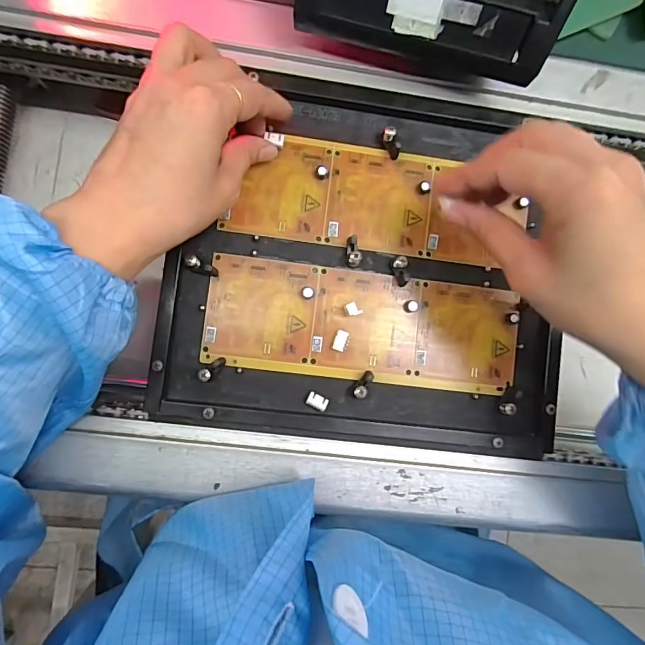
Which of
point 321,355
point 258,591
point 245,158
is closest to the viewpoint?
point 258,591

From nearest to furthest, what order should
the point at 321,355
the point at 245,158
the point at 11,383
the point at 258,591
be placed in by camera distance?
1. the point at 258,591
2. the point at 11,383
3. the point at 245,158
4. the point at 321,355

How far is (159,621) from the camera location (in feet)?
0.604

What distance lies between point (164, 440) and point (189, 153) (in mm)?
174

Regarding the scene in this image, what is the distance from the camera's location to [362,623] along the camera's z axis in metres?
0.165

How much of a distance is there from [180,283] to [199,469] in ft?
0.395

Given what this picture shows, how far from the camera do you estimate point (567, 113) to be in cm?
30.7

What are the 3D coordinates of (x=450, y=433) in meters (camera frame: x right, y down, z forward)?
(0.087, 0.076, 0.296)

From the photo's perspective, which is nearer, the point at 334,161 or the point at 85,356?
the point at 85,356

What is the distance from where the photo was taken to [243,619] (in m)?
0.167

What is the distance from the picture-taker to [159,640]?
0.178 metres

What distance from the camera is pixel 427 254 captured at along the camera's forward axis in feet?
0.992

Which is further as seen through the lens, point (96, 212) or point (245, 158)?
point (245, 158)

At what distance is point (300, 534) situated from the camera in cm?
19.9

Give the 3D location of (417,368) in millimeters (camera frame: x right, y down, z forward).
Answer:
(65, 31, 298)

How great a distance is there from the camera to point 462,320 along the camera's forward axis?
30.3cm

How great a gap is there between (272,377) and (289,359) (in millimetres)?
17

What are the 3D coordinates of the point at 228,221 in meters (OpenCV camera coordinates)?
(-0.063, -0.068, 0.291)

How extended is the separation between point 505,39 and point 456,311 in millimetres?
166

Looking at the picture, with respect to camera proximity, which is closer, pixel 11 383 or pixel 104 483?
pixel 11 383

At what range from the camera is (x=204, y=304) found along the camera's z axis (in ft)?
0.945

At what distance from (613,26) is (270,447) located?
15.11 inches

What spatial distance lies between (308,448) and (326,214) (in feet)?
0.516
